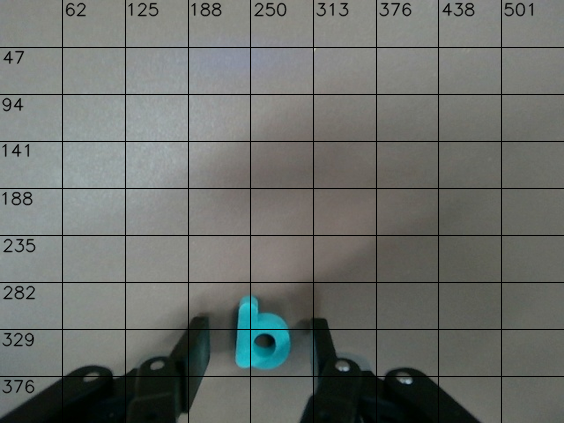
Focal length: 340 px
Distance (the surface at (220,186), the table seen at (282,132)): 3.5 centimeters
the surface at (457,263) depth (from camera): 15.9 centimeters
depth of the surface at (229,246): 15.3 centimeters
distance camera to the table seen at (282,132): 14.6 centimeters
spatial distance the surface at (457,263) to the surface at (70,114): 18.3 centimeters
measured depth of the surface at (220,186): 14.9 centimeters
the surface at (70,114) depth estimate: 14.1 centimeters
